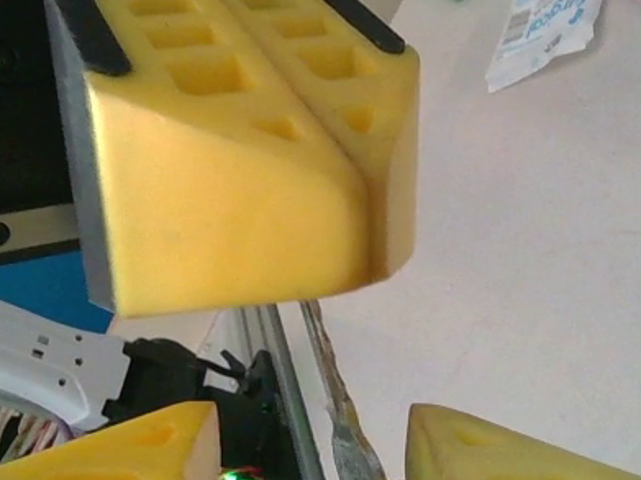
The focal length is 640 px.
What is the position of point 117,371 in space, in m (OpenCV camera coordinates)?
(-0.156, 0.100, 0.494)

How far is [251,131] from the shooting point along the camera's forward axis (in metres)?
0.076

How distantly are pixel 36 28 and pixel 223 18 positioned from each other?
0.044 m

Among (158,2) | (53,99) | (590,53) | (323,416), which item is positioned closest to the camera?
(158,2)

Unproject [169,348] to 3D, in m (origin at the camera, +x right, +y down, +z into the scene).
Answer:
(-0.125, 0.089, 0.532)

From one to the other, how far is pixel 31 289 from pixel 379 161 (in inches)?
30.81

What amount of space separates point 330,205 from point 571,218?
28.8cm

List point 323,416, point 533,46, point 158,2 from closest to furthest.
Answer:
point 158,2 < point 533,46 < point 323,416

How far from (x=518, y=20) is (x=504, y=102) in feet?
0.200

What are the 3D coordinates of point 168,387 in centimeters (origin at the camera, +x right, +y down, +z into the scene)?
(-12.1, 11.6, 51.3)

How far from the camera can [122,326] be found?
84.9cm

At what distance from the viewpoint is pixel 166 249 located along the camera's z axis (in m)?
0.080

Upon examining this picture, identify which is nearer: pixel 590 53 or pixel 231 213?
pixel 231 213

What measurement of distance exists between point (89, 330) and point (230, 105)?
799 millimetres

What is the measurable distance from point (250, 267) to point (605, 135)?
0.300 metres

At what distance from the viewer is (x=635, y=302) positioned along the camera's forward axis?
0.278 meters

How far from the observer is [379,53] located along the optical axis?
9.9 centimetres

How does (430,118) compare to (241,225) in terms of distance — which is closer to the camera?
(241,225)

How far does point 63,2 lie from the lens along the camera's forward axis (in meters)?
0.093

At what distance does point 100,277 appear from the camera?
0.301 ft

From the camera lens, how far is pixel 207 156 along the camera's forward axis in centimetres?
7.4

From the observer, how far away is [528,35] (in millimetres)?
417

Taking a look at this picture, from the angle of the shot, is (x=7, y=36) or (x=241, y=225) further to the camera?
(x=7, y=36)
